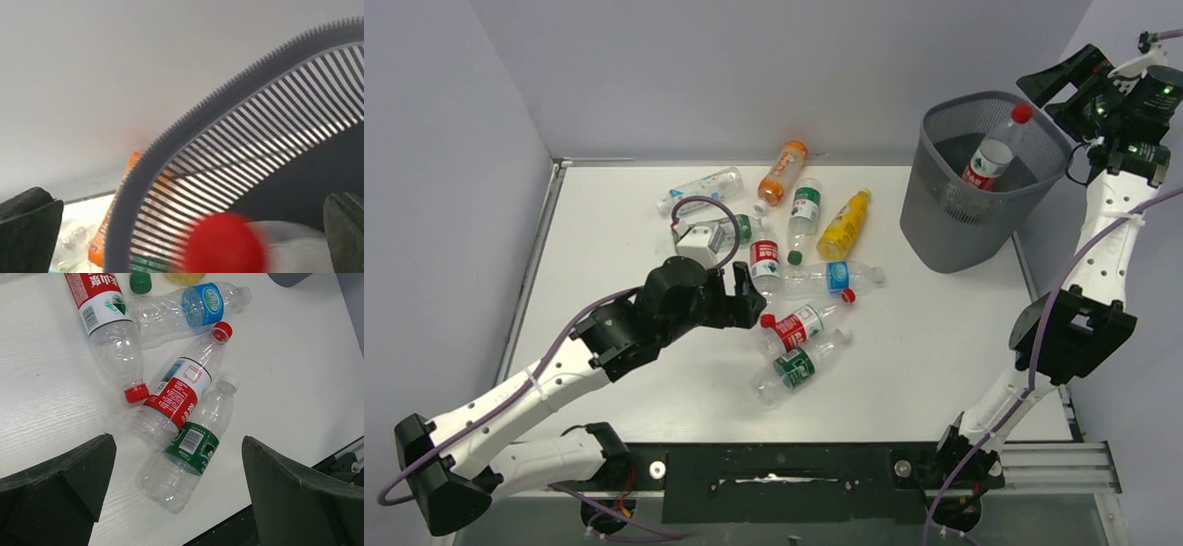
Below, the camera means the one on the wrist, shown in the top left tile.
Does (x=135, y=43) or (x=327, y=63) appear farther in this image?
(x=135, y=43)

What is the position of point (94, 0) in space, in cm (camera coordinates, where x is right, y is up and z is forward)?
(-8.2, 12.8, 44.4)

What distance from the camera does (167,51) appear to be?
50.7cm

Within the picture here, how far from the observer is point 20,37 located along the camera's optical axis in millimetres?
502

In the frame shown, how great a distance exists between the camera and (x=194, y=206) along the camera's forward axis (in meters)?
0.371

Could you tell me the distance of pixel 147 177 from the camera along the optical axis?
1.114 feet

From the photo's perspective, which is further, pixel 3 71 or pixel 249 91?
pixel 3 71

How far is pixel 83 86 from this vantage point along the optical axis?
22.79 inches

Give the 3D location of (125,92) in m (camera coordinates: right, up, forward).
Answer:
(-0.070, 0.055, 0.586)

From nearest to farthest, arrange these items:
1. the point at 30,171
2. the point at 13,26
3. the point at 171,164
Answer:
the point at 171,164 < the point at 13,26 < the point at 30,171

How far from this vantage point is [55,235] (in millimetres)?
148

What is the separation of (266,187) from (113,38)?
0.750ft

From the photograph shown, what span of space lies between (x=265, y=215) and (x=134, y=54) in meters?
0.227

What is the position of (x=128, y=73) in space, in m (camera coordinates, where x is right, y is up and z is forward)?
(-0.062, 0.073, 0.550)

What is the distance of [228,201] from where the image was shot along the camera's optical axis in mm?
387

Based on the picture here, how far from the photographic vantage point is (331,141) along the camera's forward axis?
0.356 metres

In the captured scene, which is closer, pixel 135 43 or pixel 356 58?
pixel 356 58

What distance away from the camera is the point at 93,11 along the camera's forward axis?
45.7 centimetres

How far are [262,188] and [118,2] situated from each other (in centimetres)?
21.8

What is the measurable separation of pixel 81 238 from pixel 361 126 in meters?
0.552

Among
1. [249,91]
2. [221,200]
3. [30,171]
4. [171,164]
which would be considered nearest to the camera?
[249,91]

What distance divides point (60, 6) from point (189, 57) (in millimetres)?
143

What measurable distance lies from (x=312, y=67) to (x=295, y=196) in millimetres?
141
